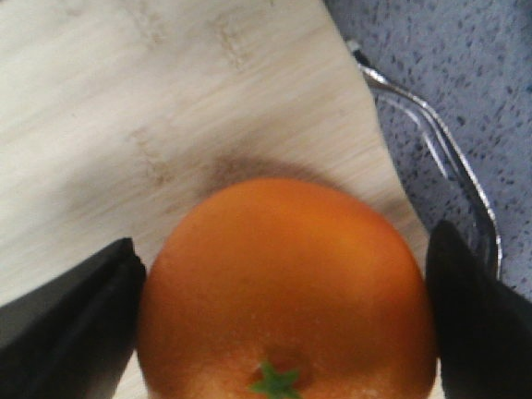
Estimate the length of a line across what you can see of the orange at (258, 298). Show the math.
Physical size ~ 6.6 cm
Endpoints: (142, 298), (427, 298)
Size in the image = 427 - 142 = 285 px
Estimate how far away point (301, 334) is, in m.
0.09
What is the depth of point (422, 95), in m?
0.16
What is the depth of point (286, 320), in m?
0.09
